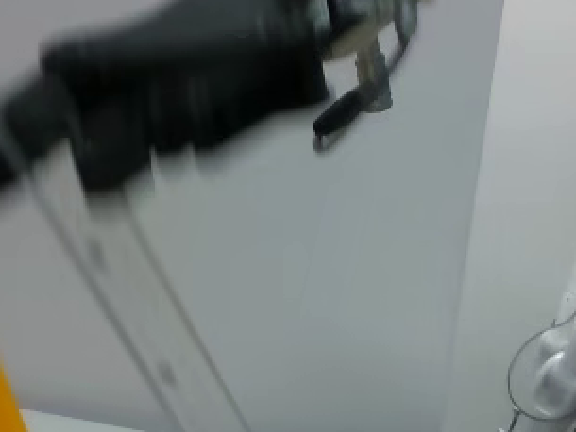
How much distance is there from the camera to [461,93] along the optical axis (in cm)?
83.7

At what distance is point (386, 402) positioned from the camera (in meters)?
0.848

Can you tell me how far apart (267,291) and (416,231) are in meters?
0.116

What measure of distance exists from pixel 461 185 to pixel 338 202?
86 millimetres

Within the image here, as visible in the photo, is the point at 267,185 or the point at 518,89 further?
the point at 518,89

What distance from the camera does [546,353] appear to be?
199.2cm

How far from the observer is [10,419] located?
1.784ft

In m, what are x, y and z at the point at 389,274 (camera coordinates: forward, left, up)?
(0.845, -0.073, -0.043)

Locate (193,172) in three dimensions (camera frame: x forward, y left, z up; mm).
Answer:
(858, 70, 33)

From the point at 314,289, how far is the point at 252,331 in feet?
0.183

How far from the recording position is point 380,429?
849 mm

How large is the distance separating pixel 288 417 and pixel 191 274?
0.424 feet

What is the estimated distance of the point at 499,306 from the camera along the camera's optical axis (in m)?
2.394

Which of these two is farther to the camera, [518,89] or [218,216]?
[518,89]

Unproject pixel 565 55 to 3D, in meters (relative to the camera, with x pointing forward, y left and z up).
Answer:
(2.347, -0.529, 0.307)

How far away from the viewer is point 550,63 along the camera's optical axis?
7.720ft

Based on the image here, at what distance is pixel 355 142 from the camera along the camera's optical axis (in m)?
0.846

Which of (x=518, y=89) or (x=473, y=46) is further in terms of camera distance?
(x=518, y=89)

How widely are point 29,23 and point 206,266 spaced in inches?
9.06

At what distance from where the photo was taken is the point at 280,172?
0.852 m

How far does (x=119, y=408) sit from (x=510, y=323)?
64.14 inches
